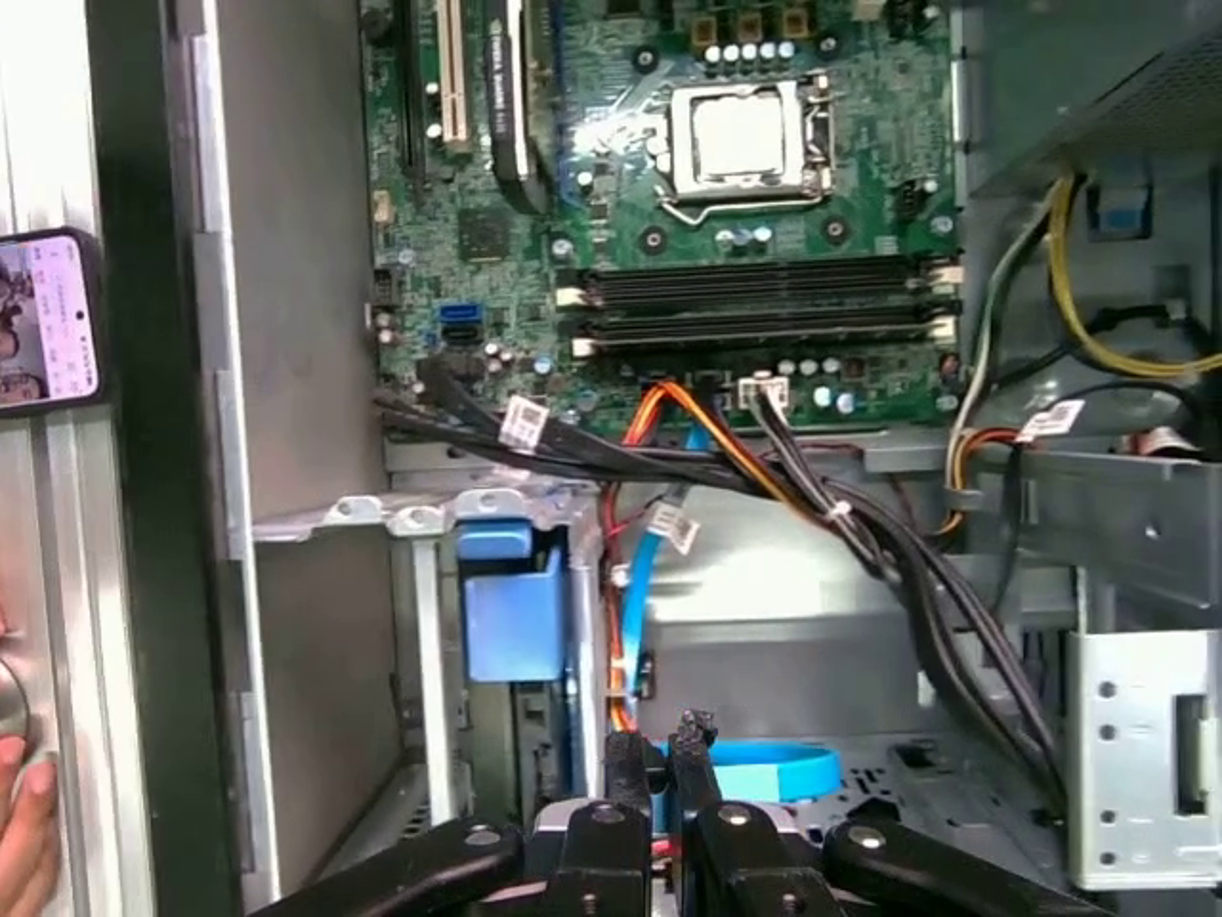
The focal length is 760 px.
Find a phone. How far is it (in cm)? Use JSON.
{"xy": [48, 268], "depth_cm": 33.7}
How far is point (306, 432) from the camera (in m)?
0.263
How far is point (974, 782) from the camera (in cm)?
31.0
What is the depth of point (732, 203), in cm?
31.2
